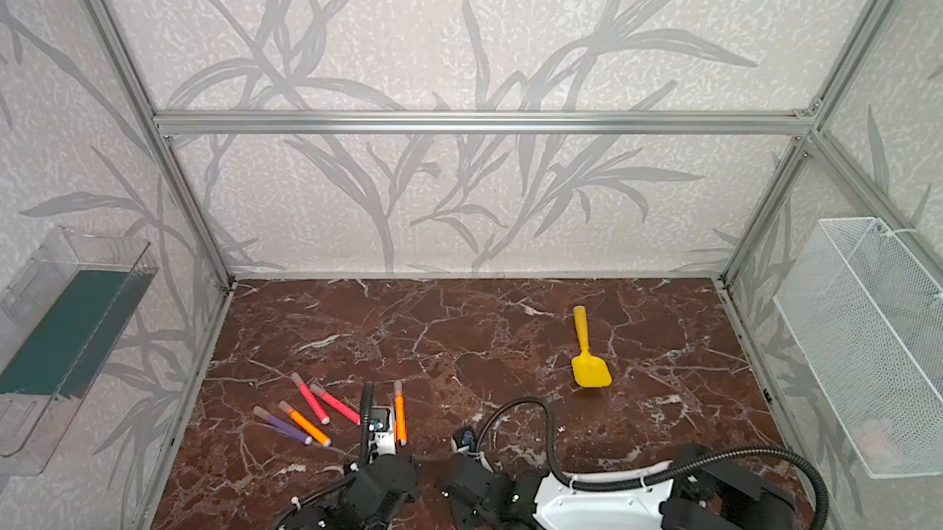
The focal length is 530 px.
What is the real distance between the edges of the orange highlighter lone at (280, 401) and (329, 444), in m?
0.14
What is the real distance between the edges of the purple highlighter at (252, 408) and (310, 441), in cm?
13.7
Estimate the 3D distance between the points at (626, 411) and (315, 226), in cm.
75.8
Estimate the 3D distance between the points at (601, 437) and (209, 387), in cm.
76.5
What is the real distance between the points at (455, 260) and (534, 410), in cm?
42.1
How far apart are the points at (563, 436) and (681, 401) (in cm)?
25.2
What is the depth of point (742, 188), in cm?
110.8
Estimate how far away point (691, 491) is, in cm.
51.7
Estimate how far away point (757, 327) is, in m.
1.19
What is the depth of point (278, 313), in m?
1.17
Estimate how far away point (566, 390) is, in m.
1.05
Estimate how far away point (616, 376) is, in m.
1.07
